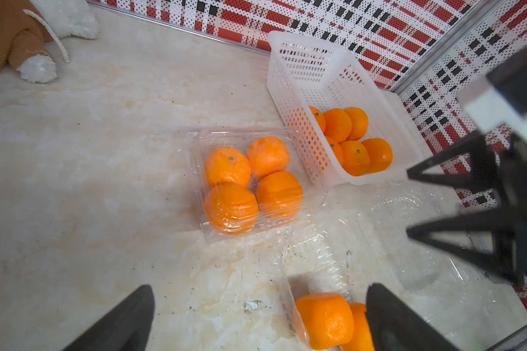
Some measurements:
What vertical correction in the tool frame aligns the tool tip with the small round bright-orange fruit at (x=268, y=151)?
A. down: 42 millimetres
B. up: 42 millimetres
A
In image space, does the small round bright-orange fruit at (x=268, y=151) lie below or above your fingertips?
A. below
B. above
B
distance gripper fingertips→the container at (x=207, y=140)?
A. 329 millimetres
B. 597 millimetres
A
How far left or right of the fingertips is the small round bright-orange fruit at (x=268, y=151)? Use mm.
Right: 14 millimetres.
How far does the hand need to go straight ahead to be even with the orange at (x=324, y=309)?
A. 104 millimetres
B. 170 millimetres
A
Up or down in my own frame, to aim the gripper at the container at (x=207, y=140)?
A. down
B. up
A
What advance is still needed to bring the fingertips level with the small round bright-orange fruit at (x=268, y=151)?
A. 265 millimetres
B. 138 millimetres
A
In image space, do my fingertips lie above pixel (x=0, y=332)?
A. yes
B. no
A
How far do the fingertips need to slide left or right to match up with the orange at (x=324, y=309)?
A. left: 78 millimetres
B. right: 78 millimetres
B
